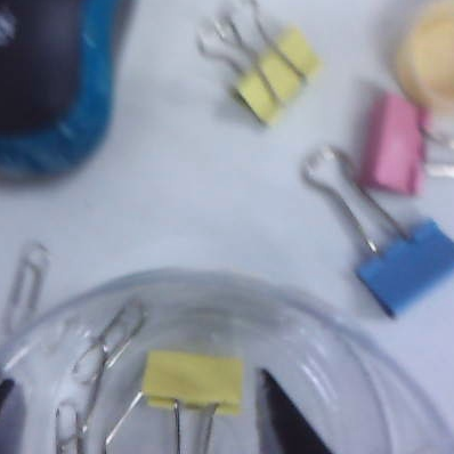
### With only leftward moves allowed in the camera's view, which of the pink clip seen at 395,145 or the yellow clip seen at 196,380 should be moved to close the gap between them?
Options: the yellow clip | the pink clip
the pink clip

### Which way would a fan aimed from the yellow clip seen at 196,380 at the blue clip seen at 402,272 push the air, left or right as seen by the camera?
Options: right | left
right

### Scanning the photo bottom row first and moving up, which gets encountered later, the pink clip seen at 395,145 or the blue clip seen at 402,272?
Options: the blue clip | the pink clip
the pink clip

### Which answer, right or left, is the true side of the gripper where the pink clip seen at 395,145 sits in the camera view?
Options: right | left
right

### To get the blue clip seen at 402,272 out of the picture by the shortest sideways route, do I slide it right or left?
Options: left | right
right

